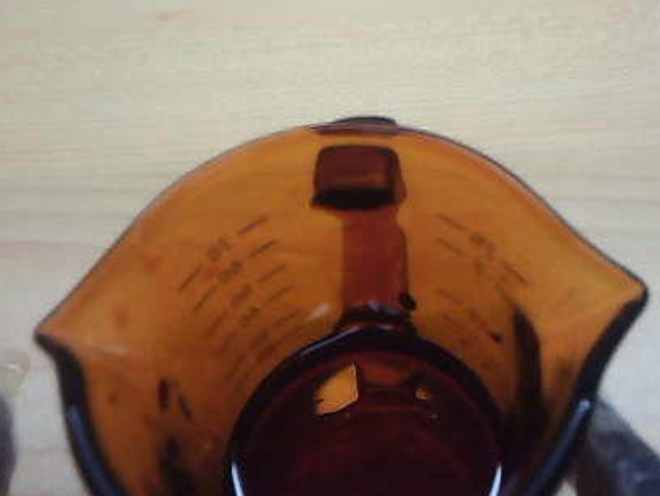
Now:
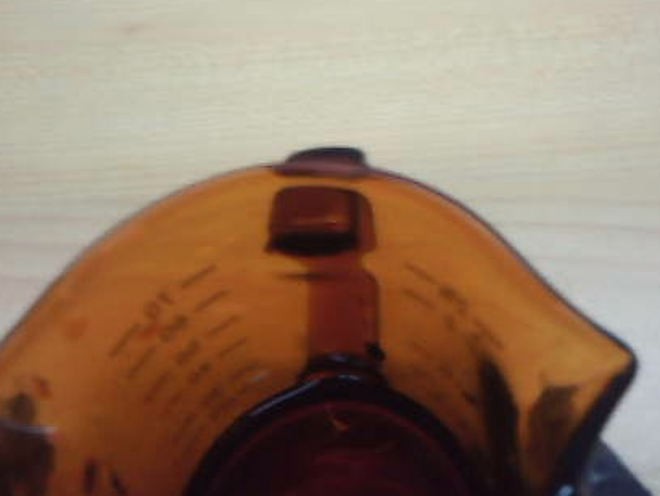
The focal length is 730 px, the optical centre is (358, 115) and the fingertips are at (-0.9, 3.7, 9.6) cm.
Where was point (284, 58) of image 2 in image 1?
[309, 45]
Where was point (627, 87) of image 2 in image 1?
[636, 73]
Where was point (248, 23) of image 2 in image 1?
[275, 12]
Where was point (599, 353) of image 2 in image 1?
[615, 285]
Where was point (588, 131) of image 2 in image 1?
[599, 113]
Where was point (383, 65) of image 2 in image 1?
[404, 51]
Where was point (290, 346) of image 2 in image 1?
[328, 296]
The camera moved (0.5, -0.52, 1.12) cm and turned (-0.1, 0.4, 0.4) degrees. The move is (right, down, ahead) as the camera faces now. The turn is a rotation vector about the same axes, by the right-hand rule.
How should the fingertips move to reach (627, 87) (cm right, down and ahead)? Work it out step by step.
Same point in image 1: (636, 73)
Lens distortion: small
Corrected for the turn = (636, 73) rotated by (0.1, -0.4, -0.4) degrees = (630, 70)
Disparity in y = 70 - 87 = -17 px
Pixels from centre = 70 - 115 = -45 px
Depth = (focal length * move down - pixels from centre * move ahead) / disparity = (730 * (-0.52) - (-45) * 1.12) / (-17) = (-379.6 - (-50.4)) / (-17) = -329.2 / (-17) = 19.4 cm
Right of the camera = (x - centre x) * depth / focal length = (627 - 358) * 19.4 / 730 = 7.1 cm
Down from the camera = (y - centre y) * depth / focal length = (87 - 115) * 19.4 / 730 = -0.7 cm
Offset = (right, down, depth) - fingertips = (7.1, -0.7, 19.4) - (-0.9, 3.7, 9.6) = (8.0, -4.4, 9.8) cm
Is that point where the fingertips would close? no
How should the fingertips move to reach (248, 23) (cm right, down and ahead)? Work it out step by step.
Same point in image 1: (275, 12)
Lens distortion: small
Corrected for the turn = (275, 12) rotated by (0.1, -0.4, -0.4) degrees = (269, 11)
Disparity in x = 269 - 248 = 21 px
Pixels from centre = 269 - 358 = -89 px
Depth = (focal length * move right - pixels from centre * move ahead) / disparity = (730 * 0.5 - (-89) * 1.12) / 21 = (365 - (-99.68)) / 21 = 464.68 / 21 = 22.1 cm
Right of the camera = (x - centre x) * depth / focal length = (248 - 358) * 22.1 / 730 = -3.3 cm
Down from the camera = (y - centre y) * depth / focal length = (23 - 115) * 22.1 / 730 = -2.8 cm
Offset = (right, down, depth) - fingertips = (-3.3, -2.8, 22.1) - (-0.9, 3.7, 9.6) = (-2.4, -6.5, 12.5) cm
Is that point where the fingertips would close? no
